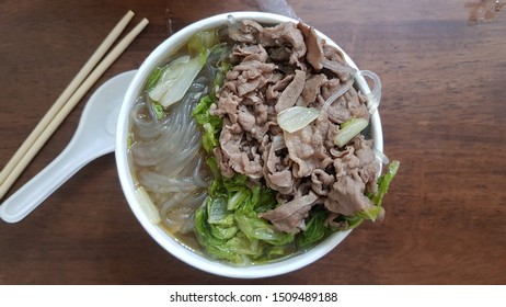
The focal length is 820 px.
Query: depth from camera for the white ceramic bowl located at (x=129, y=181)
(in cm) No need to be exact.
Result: 53 cm
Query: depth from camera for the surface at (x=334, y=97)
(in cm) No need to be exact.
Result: 51 cm
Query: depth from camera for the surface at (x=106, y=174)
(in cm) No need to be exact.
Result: 60 cm
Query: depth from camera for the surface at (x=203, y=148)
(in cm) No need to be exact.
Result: 54 cm
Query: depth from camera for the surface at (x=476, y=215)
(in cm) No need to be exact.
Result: 61 cm
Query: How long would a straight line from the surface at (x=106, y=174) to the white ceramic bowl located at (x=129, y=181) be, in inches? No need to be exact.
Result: 3 in
